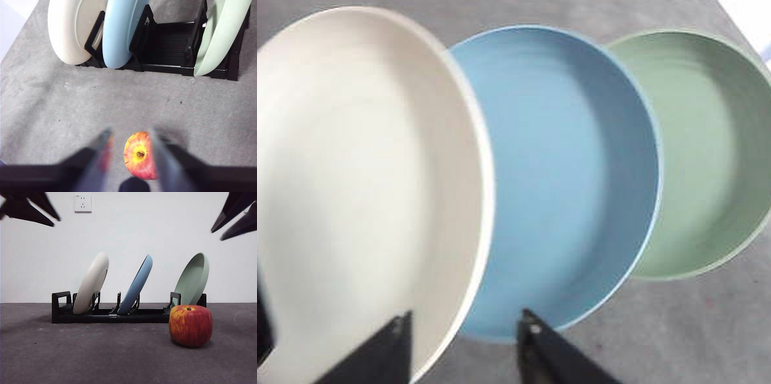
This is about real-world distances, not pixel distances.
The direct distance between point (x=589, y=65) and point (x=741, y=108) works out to 15.8 centimeters.
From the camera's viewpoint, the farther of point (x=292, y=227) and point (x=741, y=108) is point (x=741, y=108).
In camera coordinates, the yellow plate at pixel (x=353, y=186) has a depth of 30.9 centimeters.
